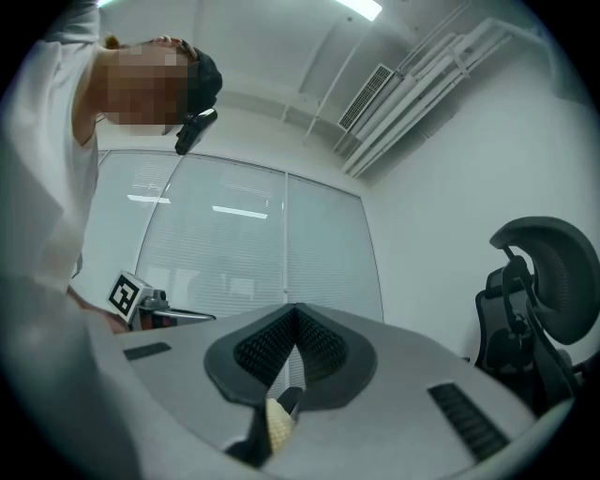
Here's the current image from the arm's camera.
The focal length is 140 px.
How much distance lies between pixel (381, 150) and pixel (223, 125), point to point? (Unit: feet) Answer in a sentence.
I'd say 6.8 ft.
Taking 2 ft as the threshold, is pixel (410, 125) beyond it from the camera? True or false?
True
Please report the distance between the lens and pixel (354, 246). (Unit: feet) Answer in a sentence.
I'd say 4.9 ft.
